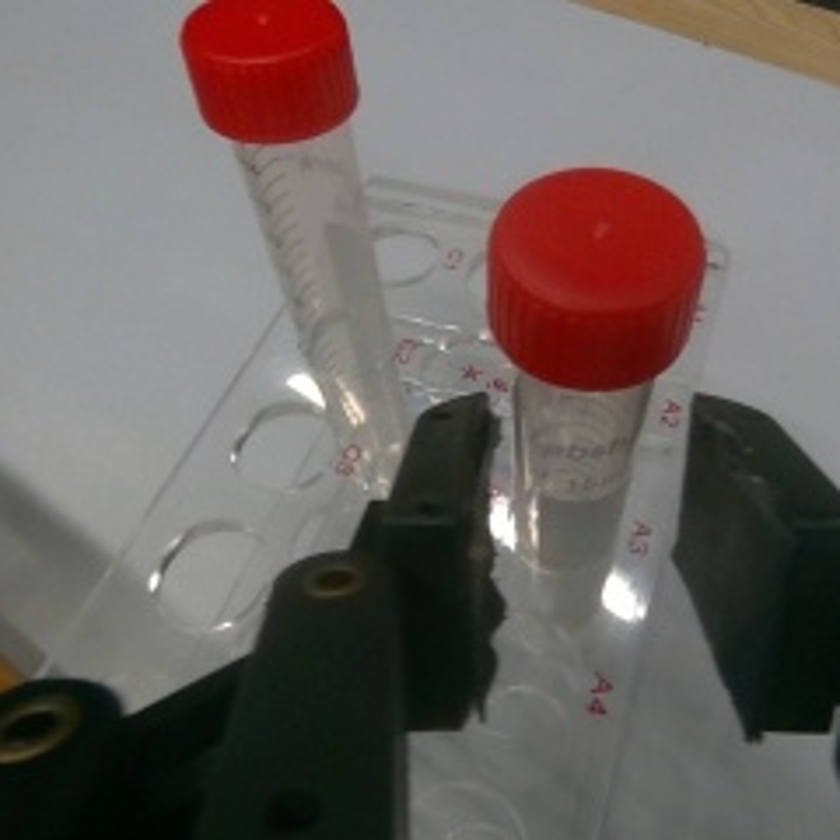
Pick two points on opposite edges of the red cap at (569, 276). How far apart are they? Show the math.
True span ≈ 1.9 cm
Opposite edges: (488, 268), (697, 289)
Apparent span = √((697 - 488)² + (289 - 268)²) = 210 px
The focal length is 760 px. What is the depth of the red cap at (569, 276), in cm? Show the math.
Depth = focal length · true span / apparent span = 760 · 1.9 / 210 = 6.9 cm
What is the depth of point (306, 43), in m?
0.092
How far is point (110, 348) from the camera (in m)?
0.233
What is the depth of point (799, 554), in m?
0.072
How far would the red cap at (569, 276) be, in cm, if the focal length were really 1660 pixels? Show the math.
Depth = focal length · true span / apparent span = 1660 · 1.9 / 210 = 15.0 cm
